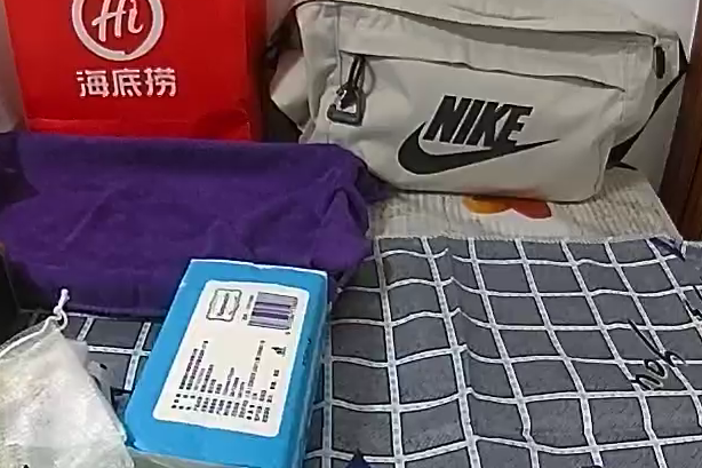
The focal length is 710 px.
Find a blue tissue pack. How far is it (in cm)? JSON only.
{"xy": [232, 382], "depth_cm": 36.4}
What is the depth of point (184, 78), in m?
0.61
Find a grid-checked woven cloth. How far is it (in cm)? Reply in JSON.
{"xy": [529, 405], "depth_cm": 40.6}
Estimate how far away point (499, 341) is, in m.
0.47
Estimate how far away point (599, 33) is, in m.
0.55
